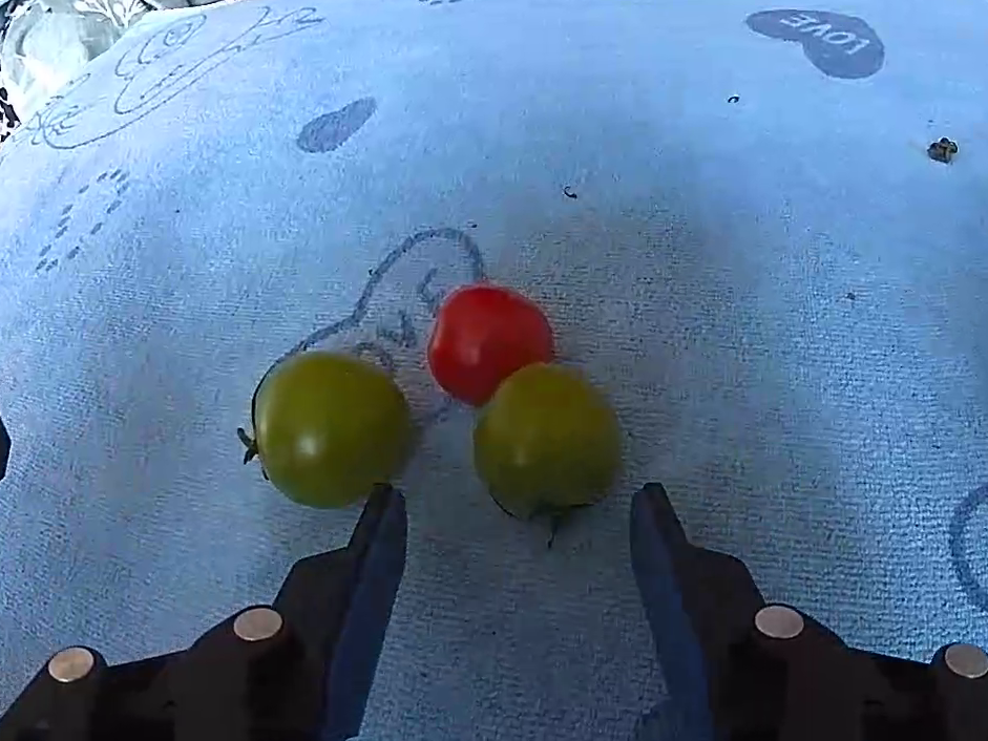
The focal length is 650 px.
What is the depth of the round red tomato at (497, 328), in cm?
14.6
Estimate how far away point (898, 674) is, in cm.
6.5
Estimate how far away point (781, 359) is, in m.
0.147
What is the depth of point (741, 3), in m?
0.274
